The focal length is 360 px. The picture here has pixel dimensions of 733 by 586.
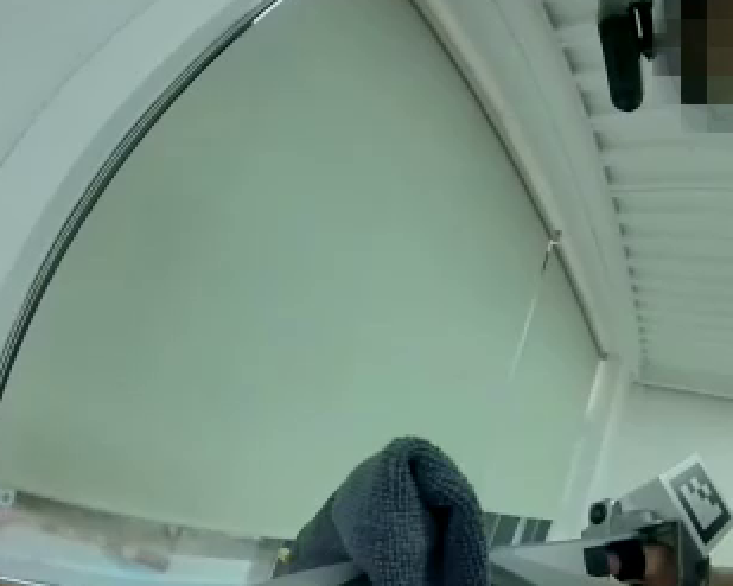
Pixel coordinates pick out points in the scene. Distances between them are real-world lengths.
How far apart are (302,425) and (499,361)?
1080mm

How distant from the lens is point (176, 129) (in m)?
0.784

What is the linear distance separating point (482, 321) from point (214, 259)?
1133mm

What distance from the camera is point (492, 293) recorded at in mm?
1593

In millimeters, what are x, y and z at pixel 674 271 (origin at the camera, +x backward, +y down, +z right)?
(-2045, -265, 2167)

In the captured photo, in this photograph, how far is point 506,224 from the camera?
5.484 ft

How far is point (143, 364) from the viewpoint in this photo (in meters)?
0.716

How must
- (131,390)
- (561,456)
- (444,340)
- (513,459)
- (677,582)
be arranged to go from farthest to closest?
(561,456) → (513,459) → (444,340) → (131,390) → (677,582)

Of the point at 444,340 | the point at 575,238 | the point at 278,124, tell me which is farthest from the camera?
the point at 575,238

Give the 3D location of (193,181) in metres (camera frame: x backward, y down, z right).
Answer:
(-0.809, -0.261, -0.392)

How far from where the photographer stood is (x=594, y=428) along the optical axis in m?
2.663

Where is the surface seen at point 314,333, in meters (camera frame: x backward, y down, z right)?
(-0.996, 0.108, -0.145)

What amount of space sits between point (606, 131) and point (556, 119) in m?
0.375

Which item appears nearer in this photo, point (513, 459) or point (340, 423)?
point (340, 423)

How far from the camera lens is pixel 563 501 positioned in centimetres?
244.1

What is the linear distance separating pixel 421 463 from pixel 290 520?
1.041m

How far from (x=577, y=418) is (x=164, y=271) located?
3.035 metres

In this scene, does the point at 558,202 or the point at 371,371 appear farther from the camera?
the point at 558,202

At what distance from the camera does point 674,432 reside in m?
2.620

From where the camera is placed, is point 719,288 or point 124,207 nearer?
point 124,207

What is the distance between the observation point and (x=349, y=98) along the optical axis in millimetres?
1091

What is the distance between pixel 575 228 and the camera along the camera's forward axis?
6.393 ft

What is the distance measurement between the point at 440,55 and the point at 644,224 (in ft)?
5.400
